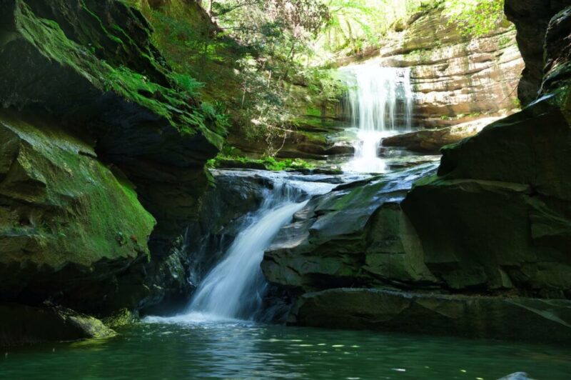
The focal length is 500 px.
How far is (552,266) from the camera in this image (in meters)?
7.75

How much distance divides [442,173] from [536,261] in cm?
205

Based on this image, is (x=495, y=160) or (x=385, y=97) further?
(x=385, y=97)

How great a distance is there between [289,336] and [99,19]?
5.53 m

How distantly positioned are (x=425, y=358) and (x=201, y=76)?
15208 mm

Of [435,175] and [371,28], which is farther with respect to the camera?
[371,28]

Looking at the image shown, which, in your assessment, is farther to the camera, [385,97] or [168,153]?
[385,97]

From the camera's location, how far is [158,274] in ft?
36.9

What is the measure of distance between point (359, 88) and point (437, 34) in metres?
5.77

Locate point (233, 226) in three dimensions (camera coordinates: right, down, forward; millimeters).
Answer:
(-1418, 1008, 13820)

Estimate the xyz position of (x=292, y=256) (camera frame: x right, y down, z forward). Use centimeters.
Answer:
(15, 129, 987)

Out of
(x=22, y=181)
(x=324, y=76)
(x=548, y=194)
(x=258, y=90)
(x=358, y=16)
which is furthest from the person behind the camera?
(x=358, y=16)

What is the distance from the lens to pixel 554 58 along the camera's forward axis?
8.58m

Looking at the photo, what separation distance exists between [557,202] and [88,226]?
262 inches

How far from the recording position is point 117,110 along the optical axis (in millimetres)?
7152

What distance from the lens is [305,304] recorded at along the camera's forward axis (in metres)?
8.81

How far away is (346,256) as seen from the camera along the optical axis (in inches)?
372

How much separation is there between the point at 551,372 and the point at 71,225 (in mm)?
5095

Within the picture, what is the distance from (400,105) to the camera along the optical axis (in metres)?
26.7

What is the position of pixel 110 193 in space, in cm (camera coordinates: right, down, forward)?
(-235, 4, 678)

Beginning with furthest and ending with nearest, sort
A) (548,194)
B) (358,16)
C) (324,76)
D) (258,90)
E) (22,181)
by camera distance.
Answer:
(358,16) > (324,76) > (258,90) > (548,194) > (22,181)

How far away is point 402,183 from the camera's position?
1039 cm

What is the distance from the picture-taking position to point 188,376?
4227 mm
